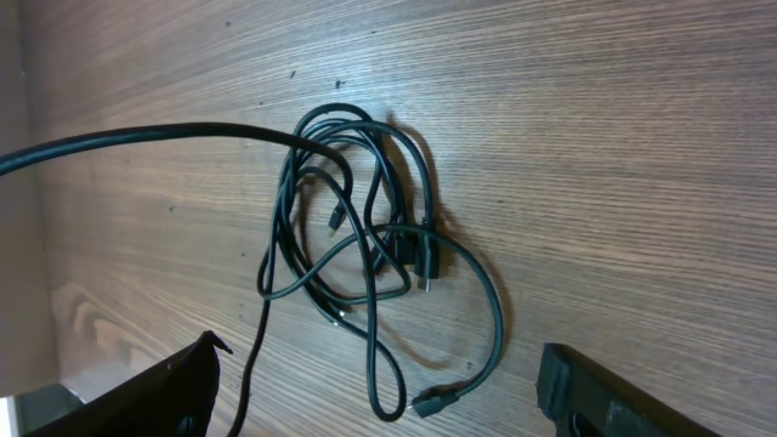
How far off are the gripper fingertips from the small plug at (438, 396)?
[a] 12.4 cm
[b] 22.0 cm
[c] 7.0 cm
[b]
